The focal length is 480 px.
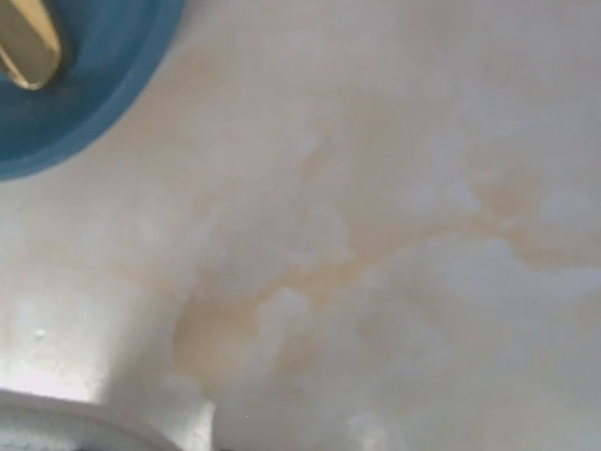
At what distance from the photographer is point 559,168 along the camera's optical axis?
0.089 m

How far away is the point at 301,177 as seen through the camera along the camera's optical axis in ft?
0.284

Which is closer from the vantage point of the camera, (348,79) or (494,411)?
(348,79)

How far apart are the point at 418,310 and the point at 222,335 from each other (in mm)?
36

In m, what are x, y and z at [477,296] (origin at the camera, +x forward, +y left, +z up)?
(0.096, -0.029, -0.011)

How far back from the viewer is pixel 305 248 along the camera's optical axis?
9.1 cm

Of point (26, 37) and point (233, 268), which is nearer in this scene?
point (26, 37)

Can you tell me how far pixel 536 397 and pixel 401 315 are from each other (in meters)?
0.027

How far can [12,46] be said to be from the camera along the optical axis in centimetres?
6.7

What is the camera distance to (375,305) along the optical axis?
3.76 inches

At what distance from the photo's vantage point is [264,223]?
89mm

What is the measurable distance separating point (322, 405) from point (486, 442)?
0.098ft

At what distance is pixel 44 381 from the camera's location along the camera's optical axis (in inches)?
3.86

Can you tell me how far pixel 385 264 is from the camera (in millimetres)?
93

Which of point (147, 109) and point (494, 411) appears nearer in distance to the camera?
point (147, 109)

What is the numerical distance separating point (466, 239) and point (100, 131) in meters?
0.064

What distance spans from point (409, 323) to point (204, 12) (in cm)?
6.3

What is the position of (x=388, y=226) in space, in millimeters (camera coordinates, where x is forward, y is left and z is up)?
(90, -14, 0)

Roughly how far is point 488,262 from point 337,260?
24mm

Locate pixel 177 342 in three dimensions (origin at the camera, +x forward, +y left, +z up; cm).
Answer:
(9.6, 2.5, -2.2)

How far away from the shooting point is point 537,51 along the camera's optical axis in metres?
0.083
